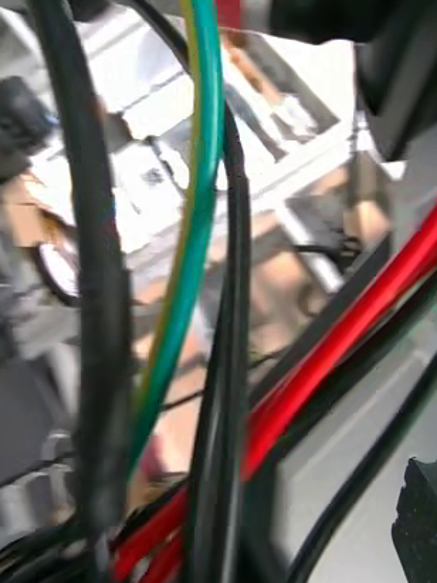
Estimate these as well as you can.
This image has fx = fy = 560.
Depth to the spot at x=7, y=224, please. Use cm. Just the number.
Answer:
326.6
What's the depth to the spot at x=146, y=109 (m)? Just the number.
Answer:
3.893
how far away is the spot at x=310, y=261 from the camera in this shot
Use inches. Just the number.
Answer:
113.6
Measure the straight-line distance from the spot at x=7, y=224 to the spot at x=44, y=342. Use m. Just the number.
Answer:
0.797
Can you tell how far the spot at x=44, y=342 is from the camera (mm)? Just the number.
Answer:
3017
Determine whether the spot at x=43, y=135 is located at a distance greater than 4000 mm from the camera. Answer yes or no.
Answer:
no
